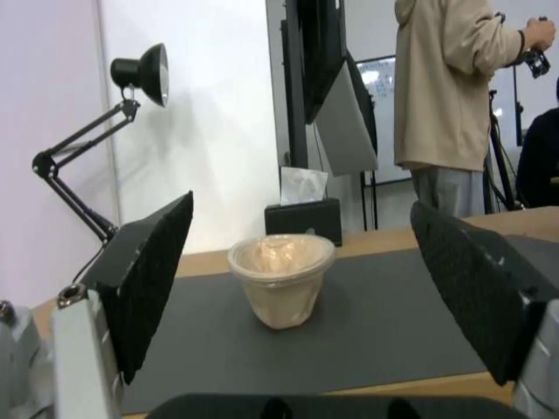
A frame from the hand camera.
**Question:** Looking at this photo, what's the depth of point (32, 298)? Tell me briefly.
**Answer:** Measured from the camera, point (32, 298) is 907 mm away.

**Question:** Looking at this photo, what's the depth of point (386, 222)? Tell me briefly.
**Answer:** Measured from the camera, point (386, 222) is 3013 mm away.

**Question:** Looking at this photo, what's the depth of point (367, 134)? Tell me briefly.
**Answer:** Measured from the camera, point (367, 134) is 1883 mm away.

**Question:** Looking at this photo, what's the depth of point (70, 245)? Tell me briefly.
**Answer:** Measured from the camera, point (70, 245) is 908 mm away.

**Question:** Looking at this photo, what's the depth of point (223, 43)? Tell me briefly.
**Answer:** Measured from the camera, point (223, 43) is 909 mm away.

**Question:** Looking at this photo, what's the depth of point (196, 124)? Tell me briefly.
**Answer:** Measured from the camera, point (196, 124) is 925 mm away.

